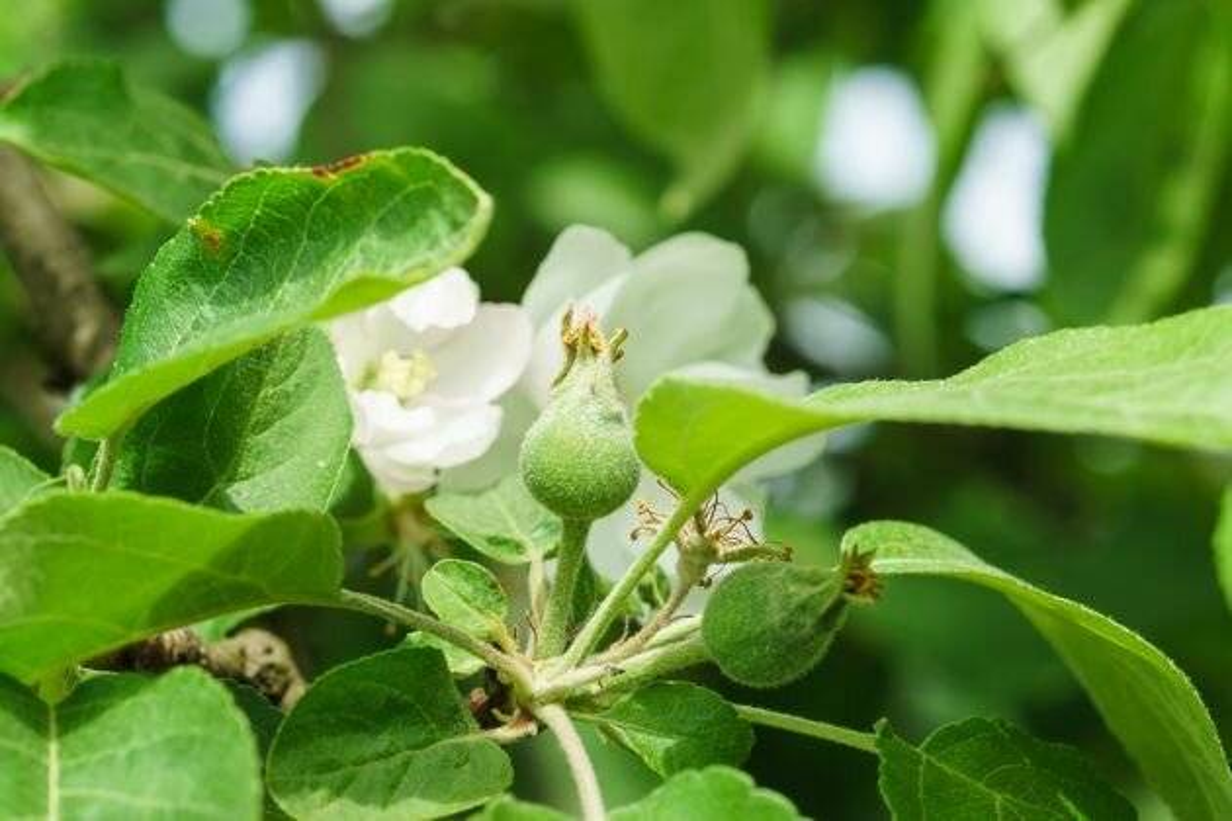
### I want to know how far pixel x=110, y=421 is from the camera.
0.332 meters

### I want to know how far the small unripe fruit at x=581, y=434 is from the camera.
0.345 meters

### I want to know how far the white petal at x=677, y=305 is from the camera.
0.421 meters

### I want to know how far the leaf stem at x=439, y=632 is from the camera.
0.348 meters

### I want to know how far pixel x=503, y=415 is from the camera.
0.411 meters

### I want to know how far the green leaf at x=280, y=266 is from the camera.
0.336 meters

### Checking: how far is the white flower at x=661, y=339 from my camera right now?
0.421 meters

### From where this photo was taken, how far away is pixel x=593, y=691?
0.352 meters

